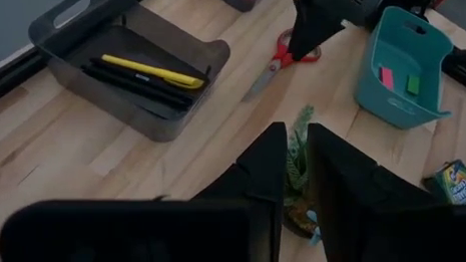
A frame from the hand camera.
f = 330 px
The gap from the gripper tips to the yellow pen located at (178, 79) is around 36.0 cm.
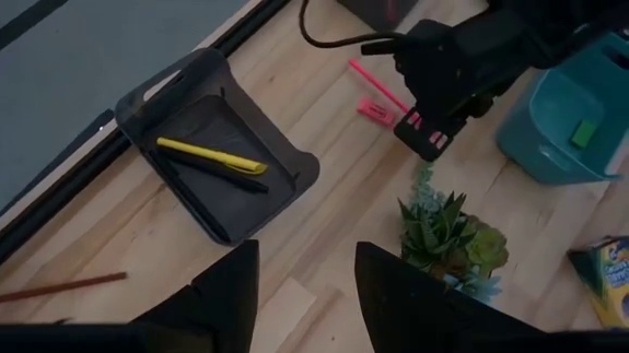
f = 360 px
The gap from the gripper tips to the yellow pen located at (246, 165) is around 33.2 cm.
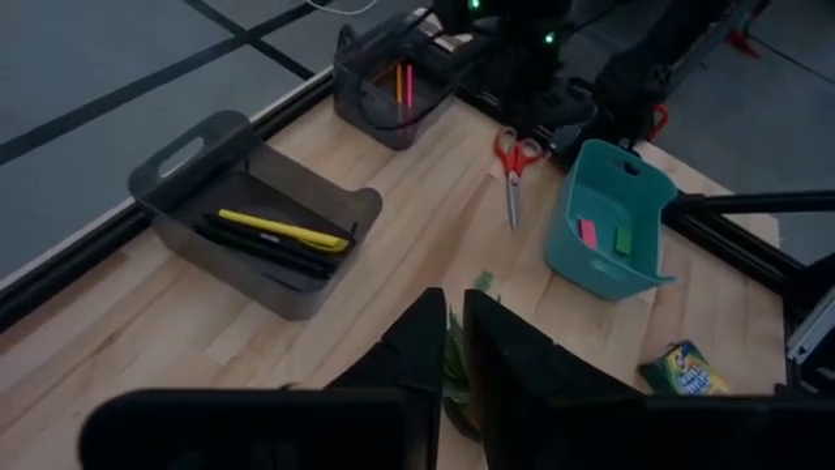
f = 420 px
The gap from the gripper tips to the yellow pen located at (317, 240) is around 36.0 cm.
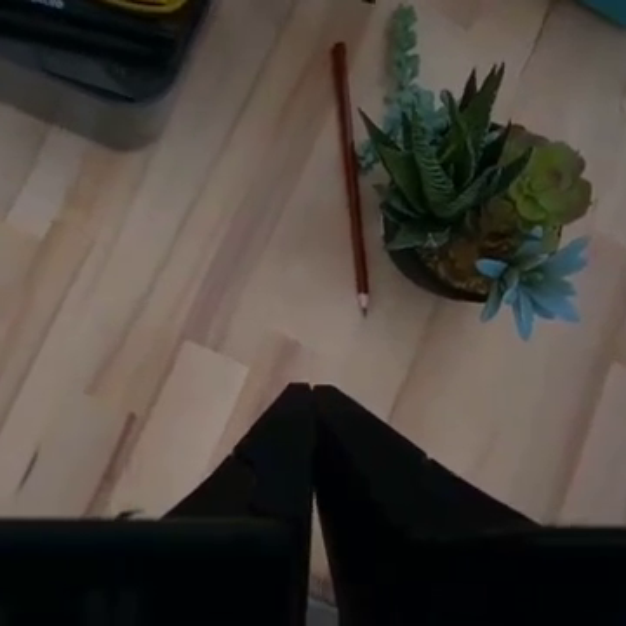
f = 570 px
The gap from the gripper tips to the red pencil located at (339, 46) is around 31.5 cm.
